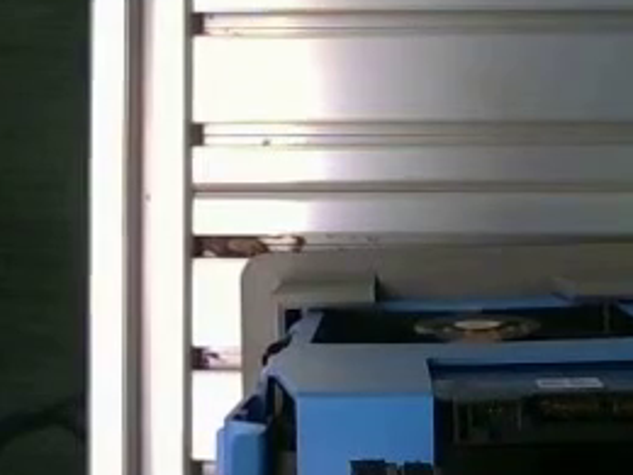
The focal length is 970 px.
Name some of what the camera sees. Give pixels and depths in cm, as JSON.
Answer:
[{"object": "disk", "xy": [529, 415], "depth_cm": 18.9}]

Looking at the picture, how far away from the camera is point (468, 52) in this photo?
0.34m

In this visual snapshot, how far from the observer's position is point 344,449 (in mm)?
186

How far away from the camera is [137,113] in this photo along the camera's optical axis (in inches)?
13.85

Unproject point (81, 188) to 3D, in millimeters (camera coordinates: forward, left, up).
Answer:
(1211, 293, 63)

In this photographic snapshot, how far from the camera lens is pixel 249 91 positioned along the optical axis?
343mm

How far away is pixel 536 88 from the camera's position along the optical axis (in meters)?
0.34

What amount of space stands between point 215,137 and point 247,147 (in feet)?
0.04

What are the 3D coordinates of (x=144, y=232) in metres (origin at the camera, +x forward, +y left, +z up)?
(0.352, 0.062, 0.002)

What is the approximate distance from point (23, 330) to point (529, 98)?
1.01 metres

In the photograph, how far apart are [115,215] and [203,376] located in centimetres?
6.5

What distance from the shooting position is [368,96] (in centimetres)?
34.0

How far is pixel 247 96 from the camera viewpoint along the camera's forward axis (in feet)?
1.13

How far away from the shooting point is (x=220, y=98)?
344 mm
